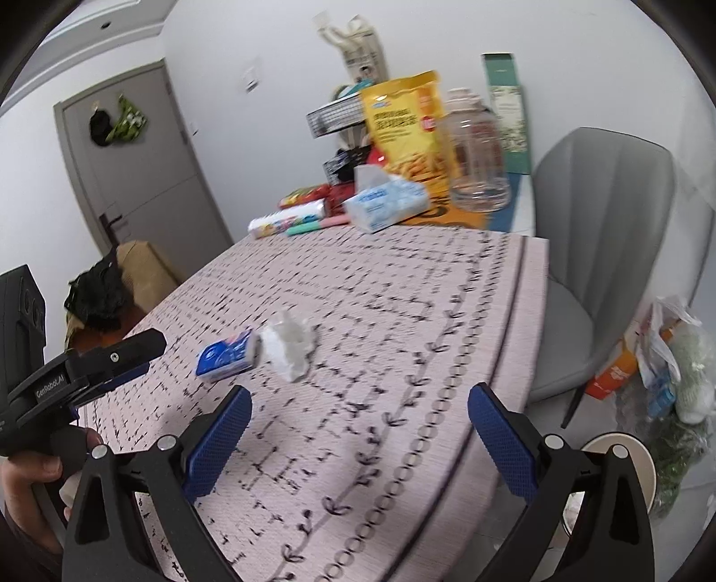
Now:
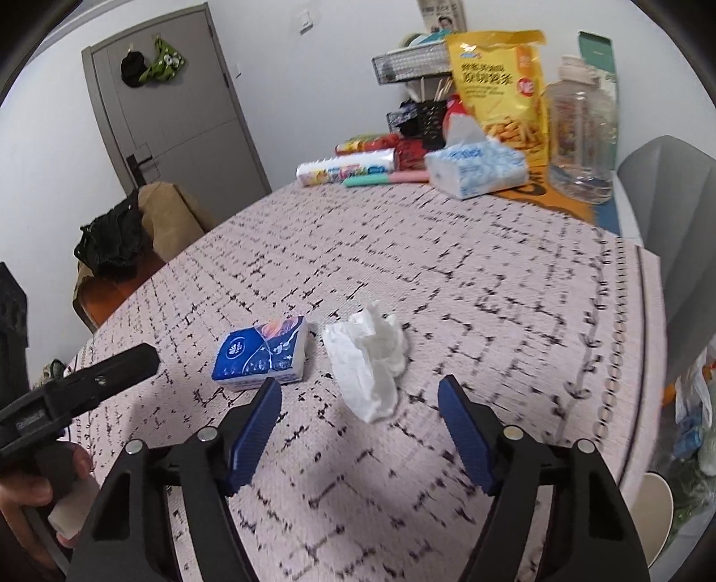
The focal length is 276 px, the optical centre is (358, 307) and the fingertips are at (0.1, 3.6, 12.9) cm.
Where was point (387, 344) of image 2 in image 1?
[300, 335]
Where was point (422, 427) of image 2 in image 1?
[323, 381]
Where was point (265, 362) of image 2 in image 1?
[228, 357]
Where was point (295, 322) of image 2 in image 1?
[247, 332]
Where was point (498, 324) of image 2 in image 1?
[380, 315]
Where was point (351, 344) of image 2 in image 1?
[274, 336]
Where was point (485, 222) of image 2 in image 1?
[386, 247]
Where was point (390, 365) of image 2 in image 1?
[303, 347]
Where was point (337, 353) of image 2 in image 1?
[267, 342]
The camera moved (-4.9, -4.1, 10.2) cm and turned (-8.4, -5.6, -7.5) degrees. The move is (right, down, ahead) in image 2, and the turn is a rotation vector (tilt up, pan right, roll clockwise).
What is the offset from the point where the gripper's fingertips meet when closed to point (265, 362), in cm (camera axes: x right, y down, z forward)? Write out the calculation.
In image 1: (228, 357)
Lens distortion: small
With the camera's turn undone = (228, 357) rotated by (8.4, 5.6, 7.5) degrees = (258, 300)
Parallax in y = 300 - 362 = -62 px
Pixels from centre = 300 - 307 = -7 px
Depth = (focal length × move down - pixels from centre × move ahead) / parallax = (276 × (-4.1) - (-7) × 10.2) / (-62) = (-1131.6 - (-71.4)) / (-62) = -1060.2 / (-62) = 17.1 cm
Right of the camera ≈ -6.1 cm
Down from the camera ≈ 3.6 cm
Offset = (right, down, depth) - fingertips = (-6.1, 3.6, 17.1) - (0.1, 3.6, 12.9) = (-6.2, 0.0, 4.2) cm
Between the fingers? no
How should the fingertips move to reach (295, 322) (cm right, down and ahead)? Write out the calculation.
In image 1: (247, 332)
Lens distortion: small
With the camera's turn undone = (247, 332) rotated by (8.4, 5.6, 7.5) degrees = (277, 279)
Parallax in y = 279 - 322 = -43 px
Pixels from centre = 279 - 307 = -28 px
Depth = (focal length × move down - pixels from centre × move ahead) / parallax = (276 × (-4.1) - (-28) × 10.2) / (-43) = (-1131.6 - (-285.6)) / (-43) = -846 / (-43) = 19.7 cm
Right of the camera = (x - centre x) × depth / focal length = (295 - 358) × 19.7 / 276 = -4.5 cm
Down from the camera = (y - centre y) × depth / focal length = (322 - 307) × 19.7 / 276 = 1.1 cm
Offset = (right, down, depth) - fingertips = (-4.5, 1.1, 19.7) - (0.1, 3.6, 12.9) = (-4.6, -2.5, 6.8) cm
Between the fingers? no
